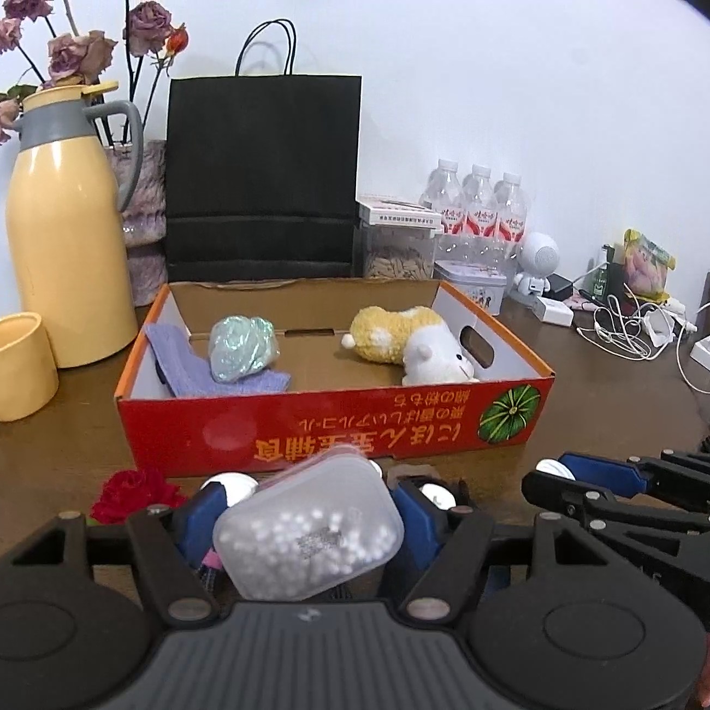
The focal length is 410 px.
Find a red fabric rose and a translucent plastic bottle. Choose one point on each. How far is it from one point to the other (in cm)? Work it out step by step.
Red fabric rose: pixel (135, 492), depth ≈ 22.4 cm
Translucent plastic bottle: pixel (310, 538), depth ≈ 11.2 cm
Difference across the image ≈ 10.6 cm
Depth difference = 22.4 - 11.2 = 11.2 cm
Straight-line distance = √(difference across the image² + depth difference²) = √(10.6² + 11.2²) = 15.4 cm
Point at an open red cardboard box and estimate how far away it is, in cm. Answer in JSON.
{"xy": [337, 432], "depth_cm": 27.6}
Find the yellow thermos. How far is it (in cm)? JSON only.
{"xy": [64, 230], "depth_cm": 32.9}
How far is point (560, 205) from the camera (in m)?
0.607
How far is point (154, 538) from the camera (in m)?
0.086
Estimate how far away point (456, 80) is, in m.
0.483
